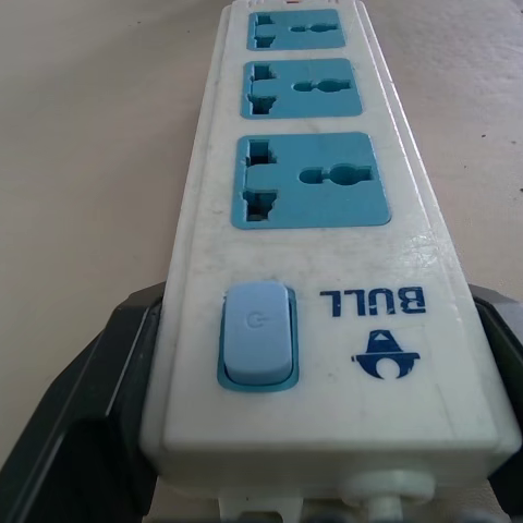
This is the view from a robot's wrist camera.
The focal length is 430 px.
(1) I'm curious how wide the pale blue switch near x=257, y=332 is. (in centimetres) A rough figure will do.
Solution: 1 centimetre.
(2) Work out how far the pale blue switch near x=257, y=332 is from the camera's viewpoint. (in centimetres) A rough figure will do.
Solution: 7 centimetres.
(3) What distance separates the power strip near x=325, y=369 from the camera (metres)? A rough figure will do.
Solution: 0.07 metres.
